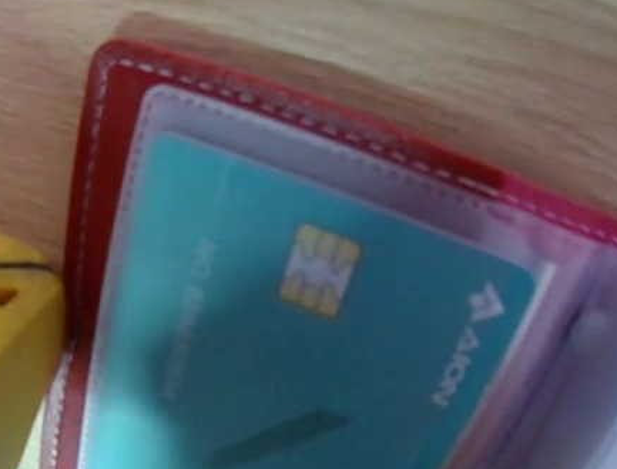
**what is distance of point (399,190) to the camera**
Around 0.07 m.

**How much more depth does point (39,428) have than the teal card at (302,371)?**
Around 0.03 m.

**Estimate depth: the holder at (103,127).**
Around 0.08 m.

